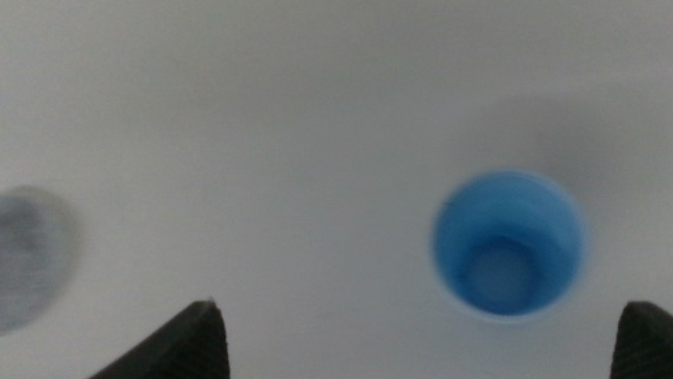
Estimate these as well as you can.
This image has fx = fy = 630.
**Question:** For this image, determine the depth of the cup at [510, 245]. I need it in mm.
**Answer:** About 353 millimeters.

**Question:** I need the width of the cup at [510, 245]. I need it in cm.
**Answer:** About 6.7 centimeters.

